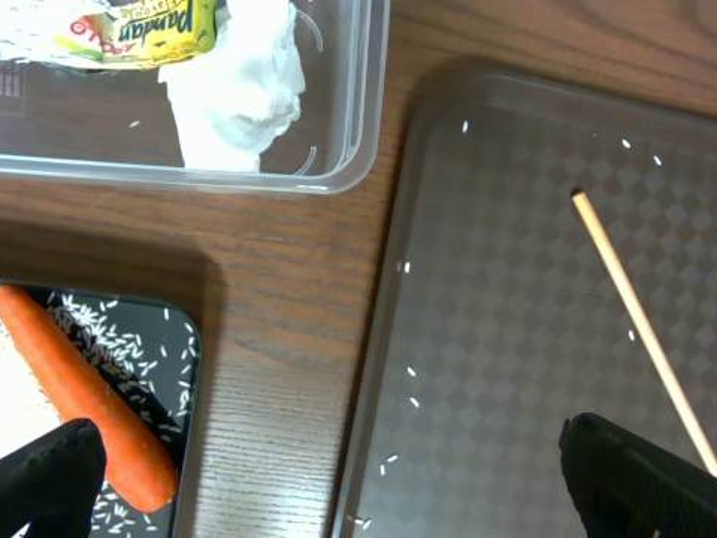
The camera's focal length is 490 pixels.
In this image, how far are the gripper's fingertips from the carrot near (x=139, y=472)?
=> That's about 19.2 centimetres.
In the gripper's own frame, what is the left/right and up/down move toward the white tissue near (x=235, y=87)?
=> The sideways and vertical offset from the gripper's axis to the white tissue near (x=235, y=87) is 5.0 centimetres left and 4.7 centimetres up.
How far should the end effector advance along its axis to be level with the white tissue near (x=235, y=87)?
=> 19.2 centimetres from the fingertips.
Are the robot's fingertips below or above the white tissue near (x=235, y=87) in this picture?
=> The robot's fingertips appear below the white tissue near (x=235, y=87) in the picture.
